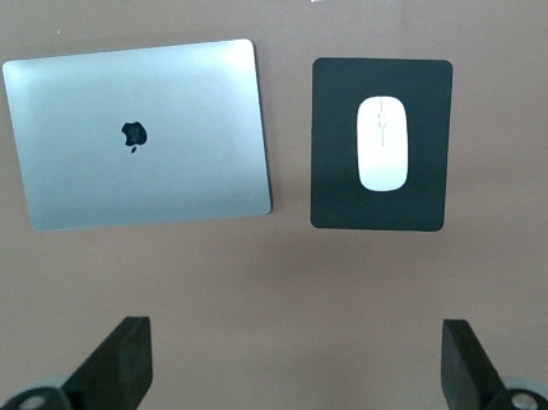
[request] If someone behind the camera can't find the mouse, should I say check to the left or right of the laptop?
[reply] Right
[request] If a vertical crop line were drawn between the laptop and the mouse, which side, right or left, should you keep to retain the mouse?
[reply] Right
